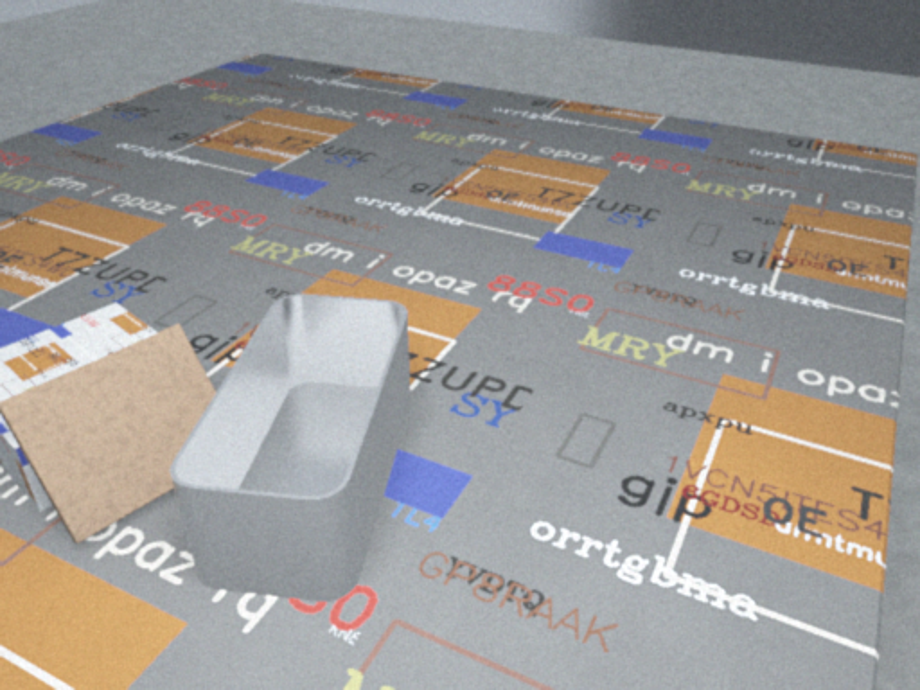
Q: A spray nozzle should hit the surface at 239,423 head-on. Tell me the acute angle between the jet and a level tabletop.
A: 0 degrees
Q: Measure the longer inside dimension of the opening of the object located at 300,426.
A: 6.2 in
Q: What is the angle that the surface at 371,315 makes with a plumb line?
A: 0 degrees
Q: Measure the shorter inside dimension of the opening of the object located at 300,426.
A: 2.9 in
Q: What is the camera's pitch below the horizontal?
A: 34 degrees
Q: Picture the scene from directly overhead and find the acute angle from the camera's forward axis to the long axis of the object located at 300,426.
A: 7 degrees
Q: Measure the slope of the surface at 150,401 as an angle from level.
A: 52 degrees
